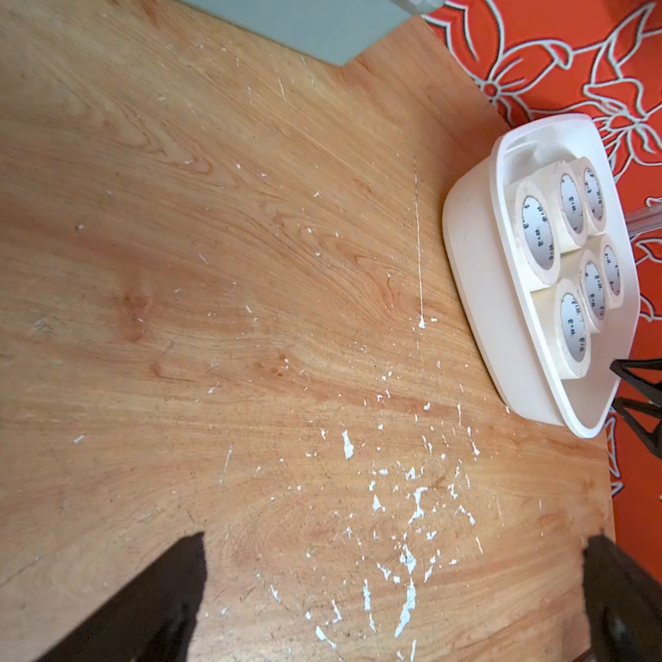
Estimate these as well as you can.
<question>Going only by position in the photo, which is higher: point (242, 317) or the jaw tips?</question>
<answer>point (242, 317)</answer>
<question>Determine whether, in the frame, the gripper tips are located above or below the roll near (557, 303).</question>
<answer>below</answer>
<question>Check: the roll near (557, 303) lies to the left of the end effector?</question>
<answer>nope</answer>
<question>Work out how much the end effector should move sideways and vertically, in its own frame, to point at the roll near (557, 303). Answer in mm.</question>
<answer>187 mm to the right, 74 mm down</answer>
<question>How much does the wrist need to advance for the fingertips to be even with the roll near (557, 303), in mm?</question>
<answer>330 mm</answer>
